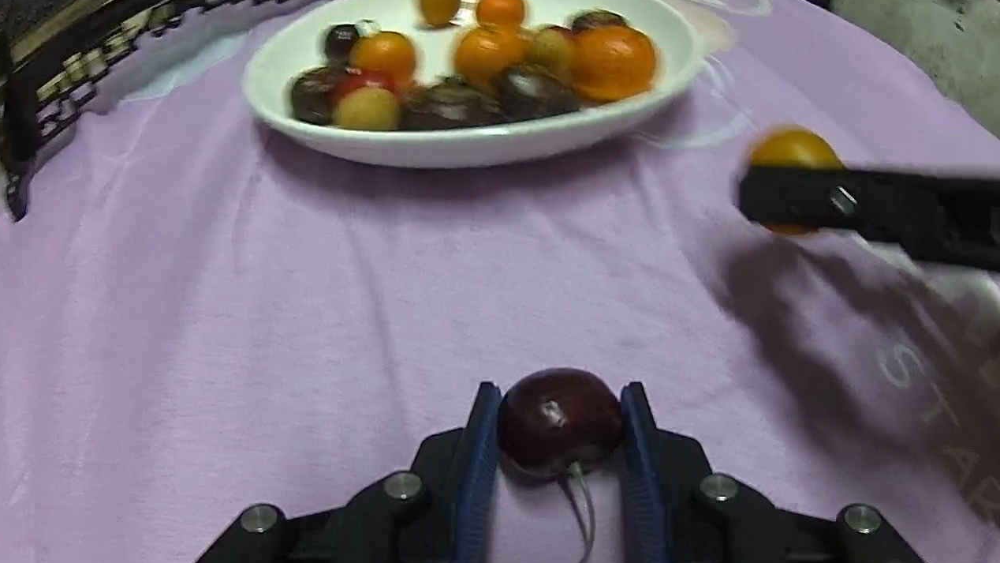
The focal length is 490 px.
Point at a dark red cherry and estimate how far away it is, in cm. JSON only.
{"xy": [559, 430], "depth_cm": 10.4}
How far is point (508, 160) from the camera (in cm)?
18.5
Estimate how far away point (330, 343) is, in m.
0.144
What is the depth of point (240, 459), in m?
0.115
